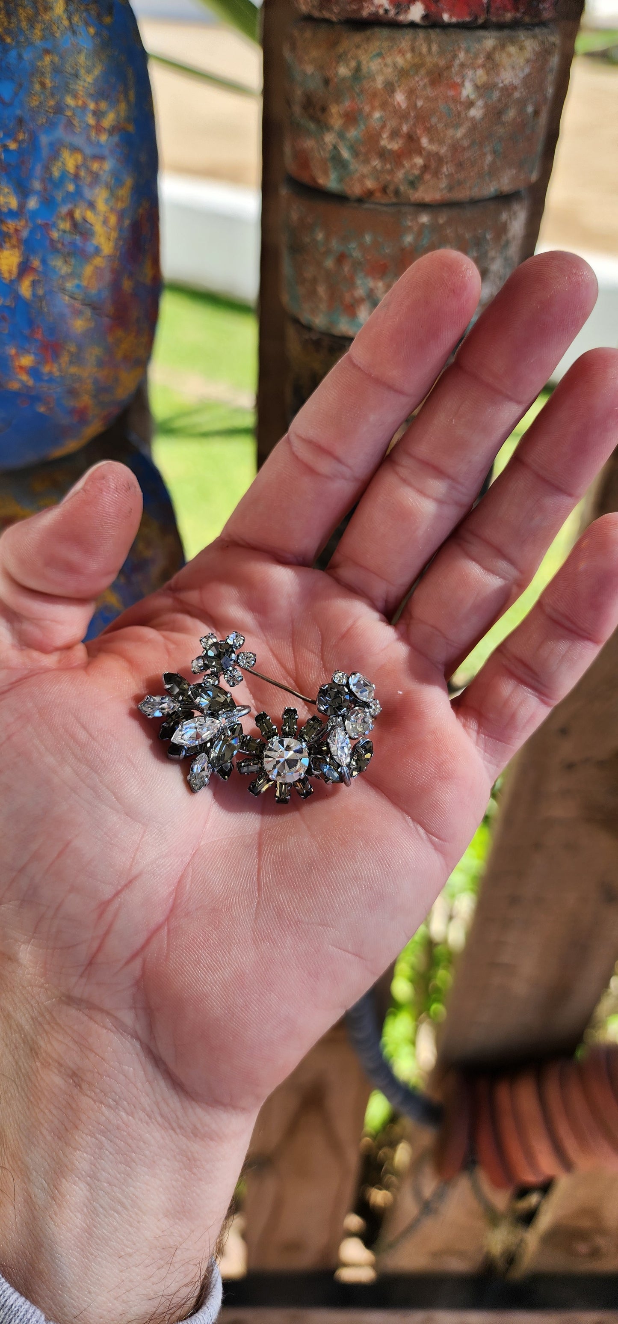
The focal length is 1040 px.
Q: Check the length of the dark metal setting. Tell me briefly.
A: Approximately 5.0 cm.
